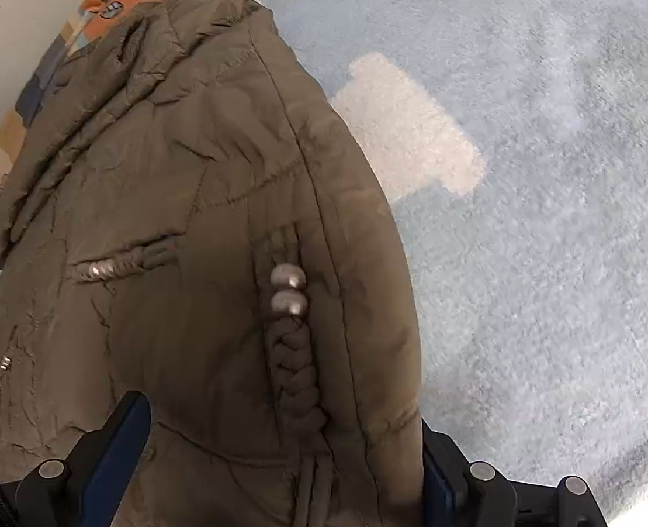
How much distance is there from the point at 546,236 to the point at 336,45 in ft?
0.536

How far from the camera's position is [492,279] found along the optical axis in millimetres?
113

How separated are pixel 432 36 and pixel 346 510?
0.691 ft

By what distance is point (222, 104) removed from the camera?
0.541 ft

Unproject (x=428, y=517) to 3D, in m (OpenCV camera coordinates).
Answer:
(0.030, 0.064, 0.073)

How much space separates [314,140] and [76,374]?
0.559ft

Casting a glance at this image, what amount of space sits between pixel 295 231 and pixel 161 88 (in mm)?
205

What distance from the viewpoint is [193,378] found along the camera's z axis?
118 millimetres

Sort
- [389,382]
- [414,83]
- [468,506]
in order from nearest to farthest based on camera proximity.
[468,506], [389,382], [414,83]

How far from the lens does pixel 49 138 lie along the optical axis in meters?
0.269

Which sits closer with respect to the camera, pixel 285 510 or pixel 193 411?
pixel 285 510

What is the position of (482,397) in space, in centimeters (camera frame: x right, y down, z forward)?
(5.4, 4.2, 10.4)

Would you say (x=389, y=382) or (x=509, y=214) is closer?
(x=389, y=382)

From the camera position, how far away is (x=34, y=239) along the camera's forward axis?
288 mm

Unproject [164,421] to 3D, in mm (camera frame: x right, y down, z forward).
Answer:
(-62, 62, 122)

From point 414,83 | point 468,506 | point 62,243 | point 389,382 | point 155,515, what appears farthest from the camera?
point 62,243

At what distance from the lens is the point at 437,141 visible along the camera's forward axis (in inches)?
5.45

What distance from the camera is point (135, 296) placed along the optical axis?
0.484ft

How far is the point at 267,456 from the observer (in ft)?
0.326

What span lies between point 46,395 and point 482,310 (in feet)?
0.827

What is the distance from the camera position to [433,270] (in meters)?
0.124

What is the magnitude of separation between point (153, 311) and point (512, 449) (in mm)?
148
